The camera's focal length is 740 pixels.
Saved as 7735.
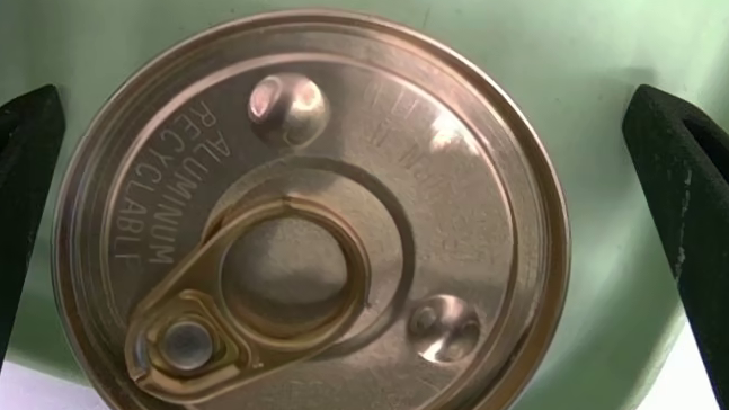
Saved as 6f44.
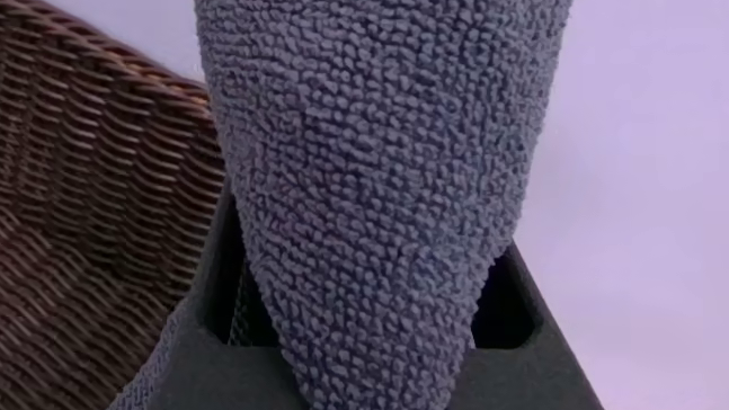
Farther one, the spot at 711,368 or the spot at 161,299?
The spot at 161,299.

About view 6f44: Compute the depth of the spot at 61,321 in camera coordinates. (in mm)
314 millimeters.

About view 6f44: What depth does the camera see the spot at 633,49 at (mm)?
240 millimeters.

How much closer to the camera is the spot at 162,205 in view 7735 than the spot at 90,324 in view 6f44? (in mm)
216 millimeters.

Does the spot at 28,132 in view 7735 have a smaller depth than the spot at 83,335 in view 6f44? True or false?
True.

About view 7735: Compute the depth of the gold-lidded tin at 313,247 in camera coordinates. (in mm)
105 millimeters.

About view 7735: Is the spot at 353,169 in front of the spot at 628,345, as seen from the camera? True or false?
True.

